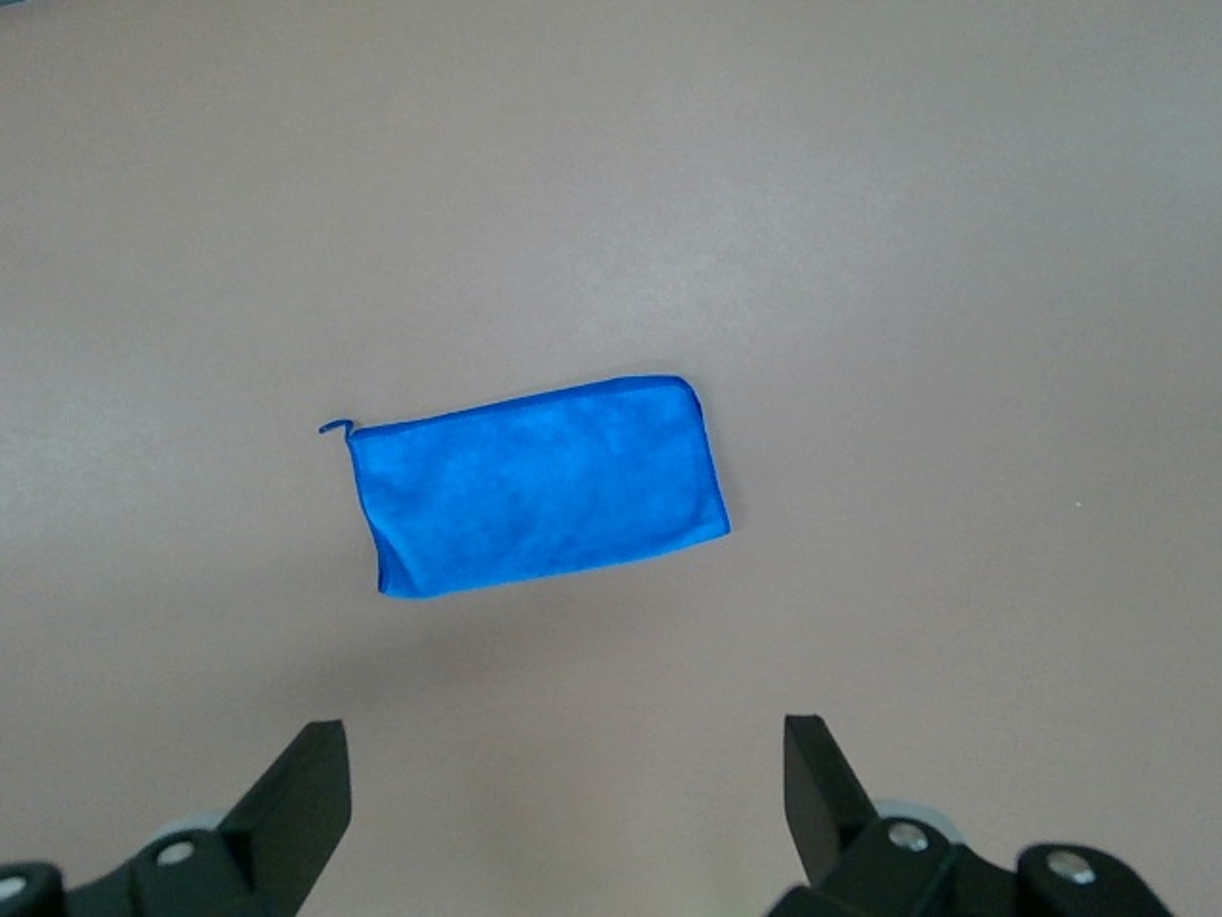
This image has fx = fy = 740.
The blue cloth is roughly 14.8 cm across.
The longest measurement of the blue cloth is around 28.9 cm.
